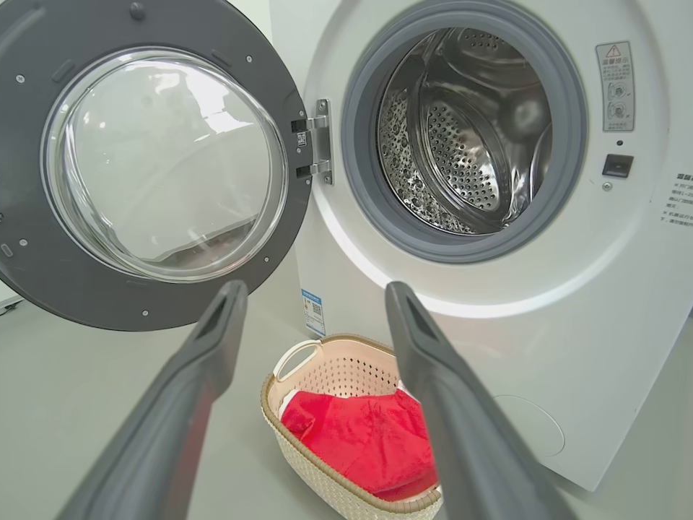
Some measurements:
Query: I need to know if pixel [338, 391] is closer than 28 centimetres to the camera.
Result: no
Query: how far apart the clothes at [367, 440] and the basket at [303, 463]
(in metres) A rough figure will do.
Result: about 0.10 metres
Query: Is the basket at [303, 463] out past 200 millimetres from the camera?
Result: yes
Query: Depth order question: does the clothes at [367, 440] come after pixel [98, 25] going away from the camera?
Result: yes
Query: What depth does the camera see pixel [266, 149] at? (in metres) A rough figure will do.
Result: about 0.44 metres
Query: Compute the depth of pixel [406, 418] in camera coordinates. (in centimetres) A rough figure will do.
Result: about 51 centimetres
